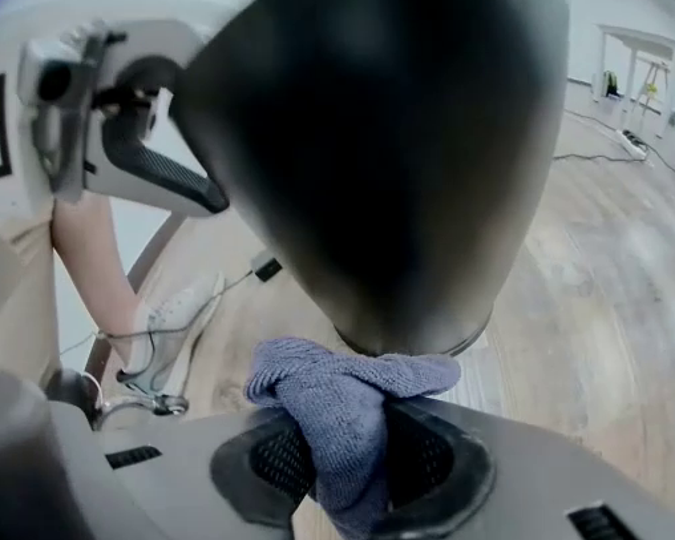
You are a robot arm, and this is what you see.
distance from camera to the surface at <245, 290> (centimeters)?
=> 39.3 cm
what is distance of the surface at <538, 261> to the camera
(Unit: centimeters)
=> 20.1 cm
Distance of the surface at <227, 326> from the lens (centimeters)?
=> 35.0 cm
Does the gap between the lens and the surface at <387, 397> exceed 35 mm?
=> yes
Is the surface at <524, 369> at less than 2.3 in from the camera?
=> no
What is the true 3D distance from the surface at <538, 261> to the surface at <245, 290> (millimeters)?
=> 504 mm
